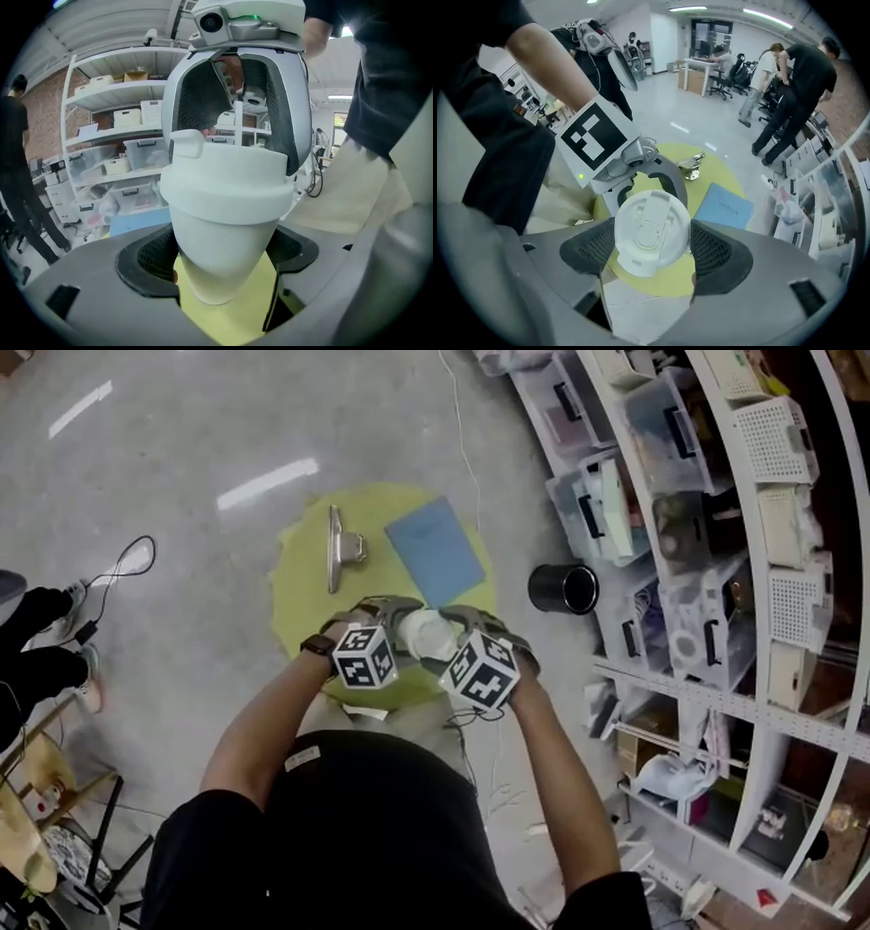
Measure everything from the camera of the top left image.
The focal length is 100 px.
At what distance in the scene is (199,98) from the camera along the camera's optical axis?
0.090 metres

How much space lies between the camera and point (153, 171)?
0.904 meters

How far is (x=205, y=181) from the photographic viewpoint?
6.3cm

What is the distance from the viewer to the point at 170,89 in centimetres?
7.0

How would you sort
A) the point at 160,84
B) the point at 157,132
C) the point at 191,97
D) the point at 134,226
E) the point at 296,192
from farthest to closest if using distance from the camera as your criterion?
the point at 296,192
the point at 157,132
the point at 160,84
the point at 134,226
the point at 191,97

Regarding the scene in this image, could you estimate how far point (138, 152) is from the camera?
2.555ft

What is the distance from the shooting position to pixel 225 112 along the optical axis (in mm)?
1085

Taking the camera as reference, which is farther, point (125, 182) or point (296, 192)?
point (296, 192)

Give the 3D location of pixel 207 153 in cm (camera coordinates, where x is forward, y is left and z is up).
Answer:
(6.2, 0.8, 1.2)

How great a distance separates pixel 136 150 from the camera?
2.499 feet

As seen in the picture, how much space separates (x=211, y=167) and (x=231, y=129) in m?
1.246

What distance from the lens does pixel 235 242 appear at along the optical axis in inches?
2.64

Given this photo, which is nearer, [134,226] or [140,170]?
[134,226]

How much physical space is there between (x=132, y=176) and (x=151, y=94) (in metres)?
0.924

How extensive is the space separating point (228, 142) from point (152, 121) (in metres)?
0.793

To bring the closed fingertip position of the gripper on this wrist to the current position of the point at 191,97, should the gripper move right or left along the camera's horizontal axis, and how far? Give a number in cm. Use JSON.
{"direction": "left", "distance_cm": 3.4}

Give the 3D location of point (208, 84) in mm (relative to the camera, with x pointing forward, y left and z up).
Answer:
(82, 11, 87)

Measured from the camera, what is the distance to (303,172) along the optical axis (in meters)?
1.490

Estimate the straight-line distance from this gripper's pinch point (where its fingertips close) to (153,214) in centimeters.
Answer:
23.5

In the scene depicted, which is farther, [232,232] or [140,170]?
[140,170]

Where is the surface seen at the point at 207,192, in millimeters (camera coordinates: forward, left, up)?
(60, 7, -12)

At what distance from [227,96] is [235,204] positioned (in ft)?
0.432

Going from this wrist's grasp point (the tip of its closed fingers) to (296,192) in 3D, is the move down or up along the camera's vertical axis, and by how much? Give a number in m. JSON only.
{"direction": "down", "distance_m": 0.336}

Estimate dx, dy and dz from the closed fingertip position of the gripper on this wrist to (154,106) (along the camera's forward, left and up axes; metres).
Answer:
(0.639, 0.602, 0.656)

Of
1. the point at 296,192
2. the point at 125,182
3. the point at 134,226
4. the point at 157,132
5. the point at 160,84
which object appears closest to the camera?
the point at 134,226

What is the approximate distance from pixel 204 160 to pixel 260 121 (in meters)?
2.419

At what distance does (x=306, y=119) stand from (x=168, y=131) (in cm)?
10.1
